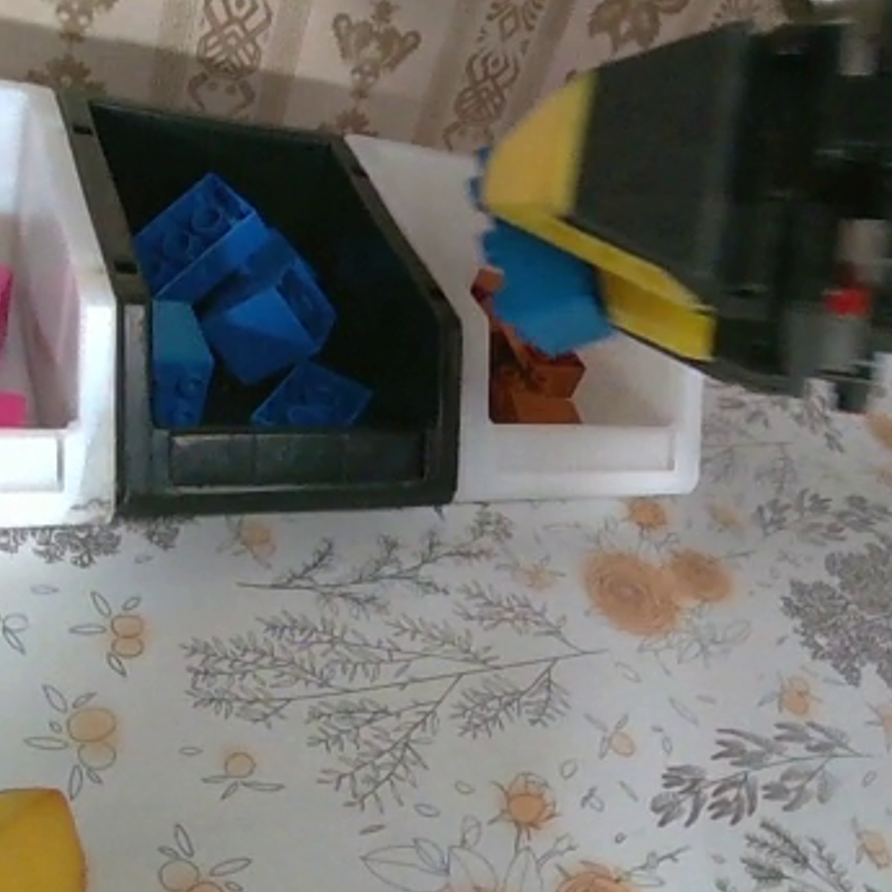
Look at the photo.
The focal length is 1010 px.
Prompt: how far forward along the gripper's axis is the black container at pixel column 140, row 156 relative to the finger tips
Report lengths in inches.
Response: 13.8

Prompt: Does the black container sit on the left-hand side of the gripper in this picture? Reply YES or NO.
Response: YES

